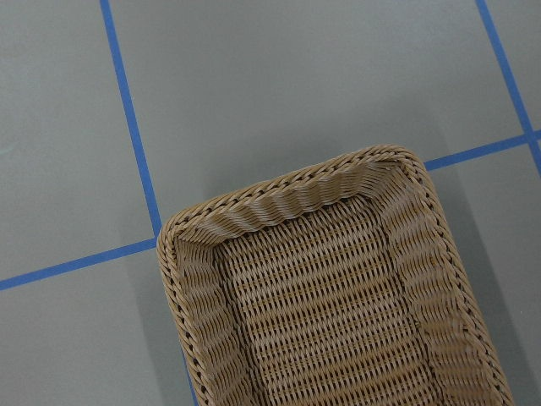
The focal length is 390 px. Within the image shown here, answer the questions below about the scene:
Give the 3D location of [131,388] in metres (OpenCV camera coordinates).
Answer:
(-0.138, 0.183, 0.389)

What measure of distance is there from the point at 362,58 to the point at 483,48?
13.1cm

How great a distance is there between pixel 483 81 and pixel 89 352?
0.497 meters

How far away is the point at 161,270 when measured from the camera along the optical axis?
0.339 meters

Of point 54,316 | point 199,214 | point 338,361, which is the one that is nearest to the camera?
point 199,214

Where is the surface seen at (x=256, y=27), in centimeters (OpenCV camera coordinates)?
(-1.5, -19.5, 43.3)

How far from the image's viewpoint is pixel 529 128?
40.9 centimetres

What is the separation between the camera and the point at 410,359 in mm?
370

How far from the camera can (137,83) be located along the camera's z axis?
43.0cm

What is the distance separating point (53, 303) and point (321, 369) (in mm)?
279

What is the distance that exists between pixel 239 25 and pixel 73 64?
0.190 metres

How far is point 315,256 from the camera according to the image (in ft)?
1.266

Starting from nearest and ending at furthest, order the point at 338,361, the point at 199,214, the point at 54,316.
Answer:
the point at 199,214, the point at 338,361, the point at 54,316

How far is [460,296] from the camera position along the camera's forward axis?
325 millimetres

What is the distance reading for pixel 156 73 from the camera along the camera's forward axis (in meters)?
0.431

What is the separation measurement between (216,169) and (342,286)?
0.176m

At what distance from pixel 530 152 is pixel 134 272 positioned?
42.8 centimetres

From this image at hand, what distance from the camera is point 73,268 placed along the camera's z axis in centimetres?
40.7

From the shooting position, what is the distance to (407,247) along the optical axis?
0.366m

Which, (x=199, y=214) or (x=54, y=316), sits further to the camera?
(x=54, y=316)

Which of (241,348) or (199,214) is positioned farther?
(241,348)

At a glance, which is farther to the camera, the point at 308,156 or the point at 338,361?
the point at 308,156

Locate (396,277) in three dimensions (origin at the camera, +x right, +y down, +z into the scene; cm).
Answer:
(12.2, 7.0, 38.0)
